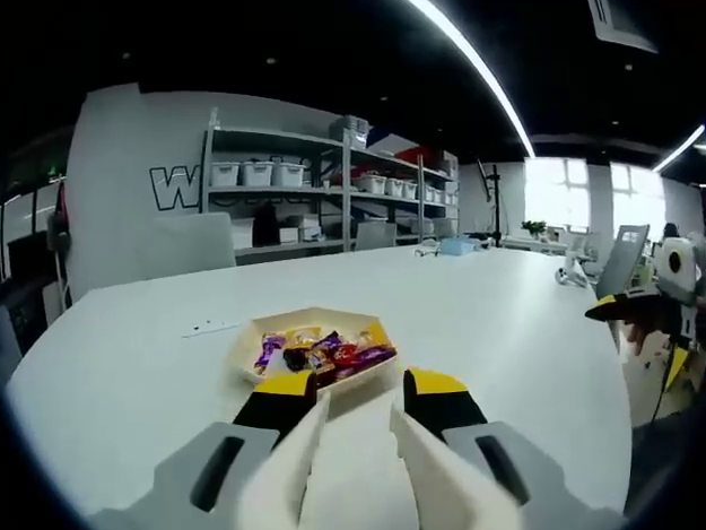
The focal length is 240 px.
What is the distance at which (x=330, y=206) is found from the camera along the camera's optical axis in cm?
308.0

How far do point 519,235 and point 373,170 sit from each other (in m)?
2.427

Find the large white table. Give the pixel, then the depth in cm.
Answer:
[511,321], 36.2 cm

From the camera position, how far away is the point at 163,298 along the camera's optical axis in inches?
19.33

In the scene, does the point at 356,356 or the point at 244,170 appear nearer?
the point at 356,356

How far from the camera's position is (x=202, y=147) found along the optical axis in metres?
1.904

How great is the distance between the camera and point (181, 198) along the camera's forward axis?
1.853 meters

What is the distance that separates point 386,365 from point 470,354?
0.134 metres

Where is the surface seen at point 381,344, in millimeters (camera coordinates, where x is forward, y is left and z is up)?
(276, -34, -95)

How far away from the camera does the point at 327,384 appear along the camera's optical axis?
0.202m

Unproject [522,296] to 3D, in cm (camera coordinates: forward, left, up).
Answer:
(48.9, -42.6, -7.9)

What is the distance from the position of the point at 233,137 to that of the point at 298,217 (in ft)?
3.661

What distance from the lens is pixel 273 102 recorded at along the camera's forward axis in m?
2.322

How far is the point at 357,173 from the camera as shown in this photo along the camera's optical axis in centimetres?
333.9

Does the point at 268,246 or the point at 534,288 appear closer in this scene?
the point at 534,288

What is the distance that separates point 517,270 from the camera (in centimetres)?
79.0

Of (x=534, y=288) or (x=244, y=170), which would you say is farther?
(x=244, y=170)

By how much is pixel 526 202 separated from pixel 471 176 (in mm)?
1537
